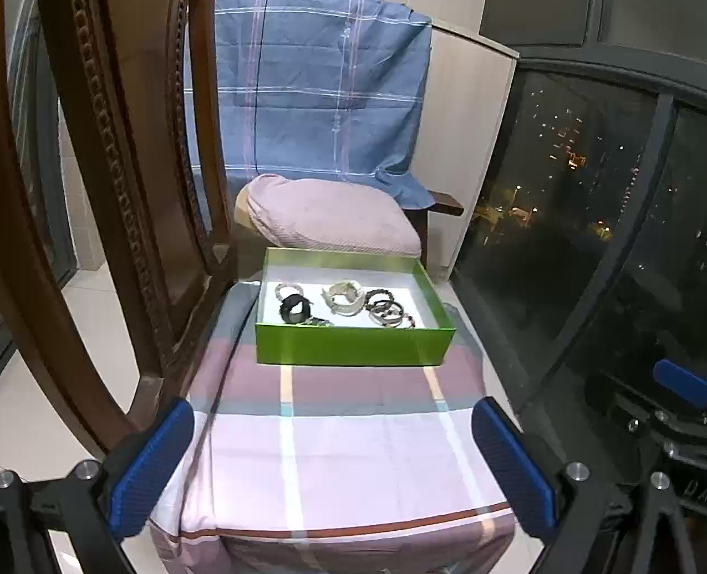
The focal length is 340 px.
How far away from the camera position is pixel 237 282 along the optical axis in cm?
55.4

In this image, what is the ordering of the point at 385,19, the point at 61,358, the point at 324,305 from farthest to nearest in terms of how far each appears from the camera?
1. the point at 385,19
2. the point at 324,305
3. the point at 61,358

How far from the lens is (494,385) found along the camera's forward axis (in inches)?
42.97

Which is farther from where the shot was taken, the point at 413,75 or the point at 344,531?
the point at 413,75

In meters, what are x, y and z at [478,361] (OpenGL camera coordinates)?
(0.212, -0.123, -0.537)

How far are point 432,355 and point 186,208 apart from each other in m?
0.385

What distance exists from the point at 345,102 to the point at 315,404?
104.9 cm

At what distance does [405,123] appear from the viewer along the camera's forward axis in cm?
113.4

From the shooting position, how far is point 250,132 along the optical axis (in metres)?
1.057

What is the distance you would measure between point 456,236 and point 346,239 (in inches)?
38.80

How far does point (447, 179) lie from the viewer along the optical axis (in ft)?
4.349

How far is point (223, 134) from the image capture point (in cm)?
101.7

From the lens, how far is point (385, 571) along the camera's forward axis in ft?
1.073

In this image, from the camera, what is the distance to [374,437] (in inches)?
14.99

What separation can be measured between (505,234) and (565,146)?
1.463 ft

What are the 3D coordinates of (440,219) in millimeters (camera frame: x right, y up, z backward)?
(382, 298, -1441)

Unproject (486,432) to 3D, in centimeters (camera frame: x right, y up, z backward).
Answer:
(4.5, -4.8, -10.0)

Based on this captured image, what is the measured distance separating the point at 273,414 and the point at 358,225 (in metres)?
0.432

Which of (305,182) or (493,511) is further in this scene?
(305,182)

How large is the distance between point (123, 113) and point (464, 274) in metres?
1.500

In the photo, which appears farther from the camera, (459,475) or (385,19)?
(385,19)

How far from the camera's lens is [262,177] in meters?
0.795

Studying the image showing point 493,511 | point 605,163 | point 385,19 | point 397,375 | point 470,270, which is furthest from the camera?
point 470,270
